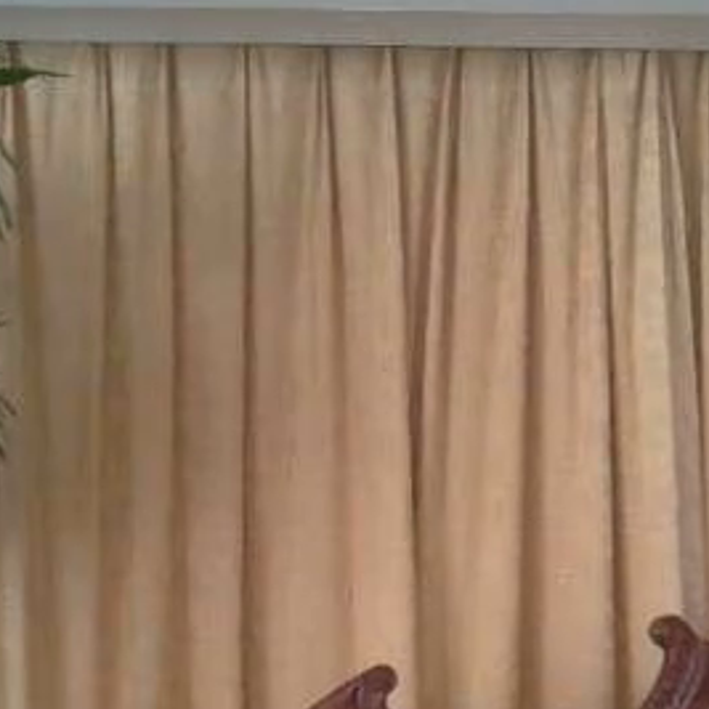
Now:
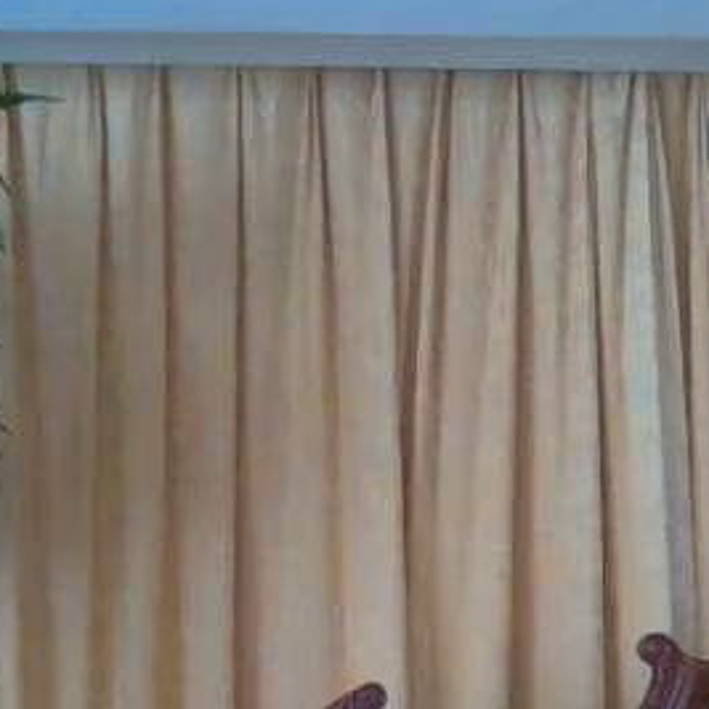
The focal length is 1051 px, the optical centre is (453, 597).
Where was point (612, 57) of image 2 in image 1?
[626, 33]
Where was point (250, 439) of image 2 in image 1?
[258, 421]
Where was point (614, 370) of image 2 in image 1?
[625, 352]
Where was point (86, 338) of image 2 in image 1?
[92, 319]
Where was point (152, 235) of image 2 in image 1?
[159, 214]
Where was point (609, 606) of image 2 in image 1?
[620, 589]
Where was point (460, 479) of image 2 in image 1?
[469, 461]
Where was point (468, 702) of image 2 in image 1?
[477, 686]
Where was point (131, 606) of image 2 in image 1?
[138, 589]
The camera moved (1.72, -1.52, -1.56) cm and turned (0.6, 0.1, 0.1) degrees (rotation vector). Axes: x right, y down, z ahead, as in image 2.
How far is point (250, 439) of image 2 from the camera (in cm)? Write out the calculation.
Same point in image 1: (258, 421)
Lens distortion: small
Corrected for the turn = (258, 421) rotated by (-0.6, -0.1, -0.1) degrees = (256, 433)
Shift in x = 256 - 250 = 6 px, too small to triangulate
Estimated depth ~ 250.4 cm
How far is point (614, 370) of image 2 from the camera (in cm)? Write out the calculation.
Same point in image 1: (625, 352)
Lens distortion: small
Corrected for the turn = (625, 352) rotated by (-0.6, -0.1, -0.1) degrees = (622, 363)
Shift in x = 622 - 614 = 8 px, too small to triangulate
Estimated depth ~ 255.2 cm
